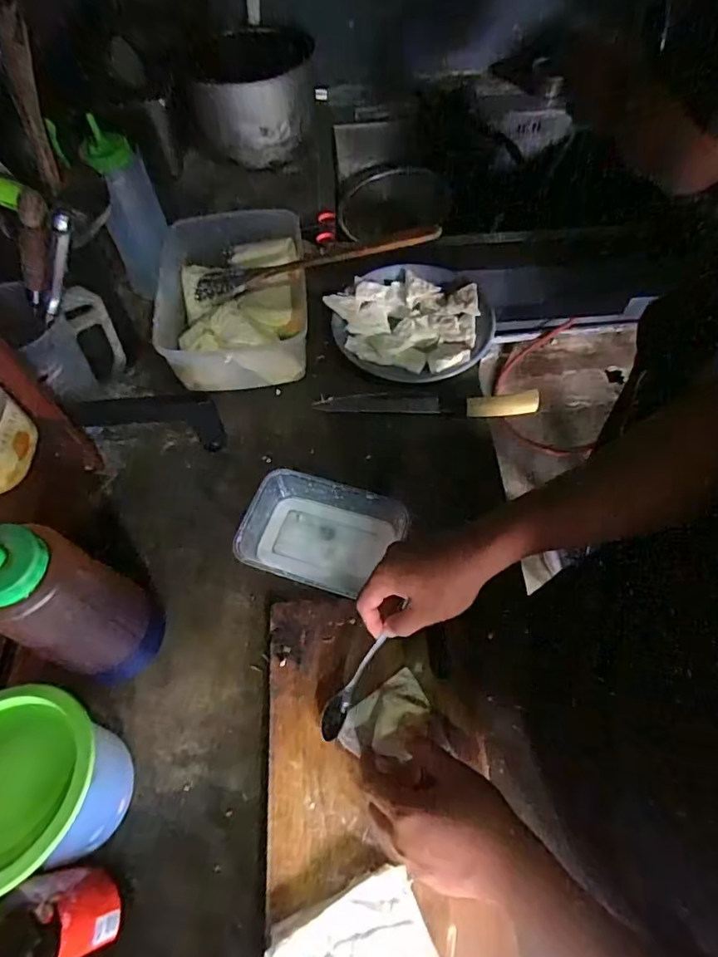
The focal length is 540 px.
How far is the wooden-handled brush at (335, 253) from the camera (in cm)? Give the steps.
Edge pixels: (195, 289), (439, 238)
Physical span parallel to the image plane ≈ 32.6 cm
Span in the image = sqrt((439 - 195)^2 + (289 - 238)^2) = 249 px
Depth = focal length * physical span / span in the image = 540 * 32.6 / 249 = 70.7 cm
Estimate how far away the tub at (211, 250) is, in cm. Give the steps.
Edge pixels: (229, 212), (229, 392)
Physical span parallel to the image plane ≈ 24.9 cm
Span in the image = 392 - 212 = 180 px
Depth = focal length * physical span / span in the image = 540 * 24.9 / 180 = 74.7 cm
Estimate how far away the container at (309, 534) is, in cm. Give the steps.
Edge pixels: (255, 493), (402, 538)
Physical span parallel to the image plane ≈ 16.8 cm
Span in the image = sqrt((402 - 255)^2 + (538 - 493)^2) = 154 px
Depth = focal length * physical span / span in the image = 540 * 16.8 / 154 = 58.9 cm
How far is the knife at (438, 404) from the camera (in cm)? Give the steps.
Edge pixels: (314, 409), (539, 403)
Physical span parallel to the image plane ≈ 28.9 cm
Span in the image = sqrt((539 - 314)^2 + (409 - 403)^2) = 225 px
Depth = focal length * physical span / span in the image = 540 * 28.9 / 225 = 69.4 cm
